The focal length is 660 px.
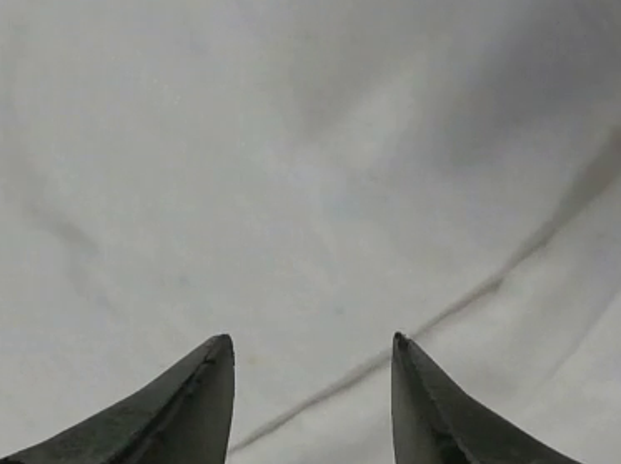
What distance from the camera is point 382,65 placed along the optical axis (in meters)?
0.18

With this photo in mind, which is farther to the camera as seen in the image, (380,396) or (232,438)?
(232,438)

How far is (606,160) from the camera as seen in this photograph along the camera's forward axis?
174 mm

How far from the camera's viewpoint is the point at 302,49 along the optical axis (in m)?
0.18

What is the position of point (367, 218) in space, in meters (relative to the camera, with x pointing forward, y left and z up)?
(0.198, -0.017, 0.004)

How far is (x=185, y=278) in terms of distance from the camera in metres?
0.22

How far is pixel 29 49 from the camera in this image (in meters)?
0.20

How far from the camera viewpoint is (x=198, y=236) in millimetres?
215

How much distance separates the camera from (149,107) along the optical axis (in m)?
0.20

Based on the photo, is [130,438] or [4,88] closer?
[130,438]

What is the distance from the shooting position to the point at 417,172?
7.38 inches

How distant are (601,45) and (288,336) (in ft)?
0.43

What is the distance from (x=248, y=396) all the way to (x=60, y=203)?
0.314 feet

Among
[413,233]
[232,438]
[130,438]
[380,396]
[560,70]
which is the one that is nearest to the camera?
[130,438]

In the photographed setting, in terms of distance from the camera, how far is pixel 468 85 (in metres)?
0.17

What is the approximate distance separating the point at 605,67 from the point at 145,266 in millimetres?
154

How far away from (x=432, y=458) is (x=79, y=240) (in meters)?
0.17

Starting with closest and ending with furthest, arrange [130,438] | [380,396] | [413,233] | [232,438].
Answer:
[130,438]
[413,233]
[380,396]
[232,438]

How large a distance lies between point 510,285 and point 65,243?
0.491 feet

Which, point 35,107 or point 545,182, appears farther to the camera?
point 35,107

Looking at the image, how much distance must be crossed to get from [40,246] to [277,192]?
0.300 feet

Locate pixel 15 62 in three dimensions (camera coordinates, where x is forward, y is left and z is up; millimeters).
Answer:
(201, 88, 51)

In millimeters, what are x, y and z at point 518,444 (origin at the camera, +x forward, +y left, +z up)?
(83, -27, -28)
